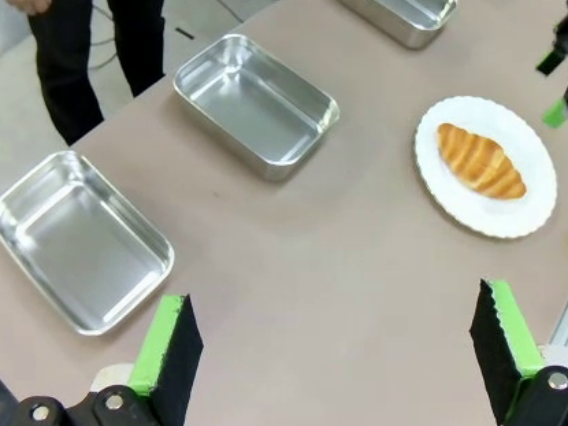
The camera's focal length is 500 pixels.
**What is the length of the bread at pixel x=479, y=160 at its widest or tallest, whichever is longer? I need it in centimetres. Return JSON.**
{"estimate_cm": 14.3}

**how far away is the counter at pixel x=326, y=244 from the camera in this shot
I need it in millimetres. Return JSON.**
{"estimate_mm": 563}

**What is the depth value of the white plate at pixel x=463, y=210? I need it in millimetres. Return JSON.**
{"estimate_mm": 605}

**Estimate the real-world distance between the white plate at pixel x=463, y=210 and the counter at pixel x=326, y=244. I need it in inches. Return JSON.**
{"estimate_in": 7.3}

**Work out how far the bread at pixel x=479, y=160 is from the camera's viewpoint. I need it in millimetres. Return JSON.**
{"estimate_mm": 622}

